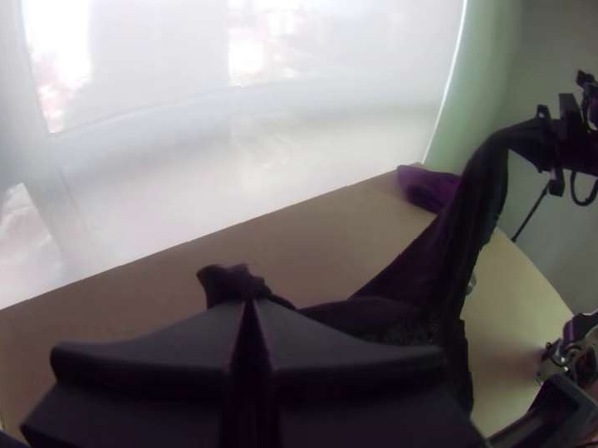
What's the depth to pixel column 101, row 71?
About 33.1 cm
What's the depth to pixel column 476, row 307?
About 49.4 cm
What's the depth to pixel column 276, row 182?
About 73.0 cm
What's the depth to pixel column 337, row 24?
About 53.3 cm
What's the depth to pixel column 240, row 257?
About 50.9 cm
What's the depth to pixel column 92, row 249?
About 51.1 cm
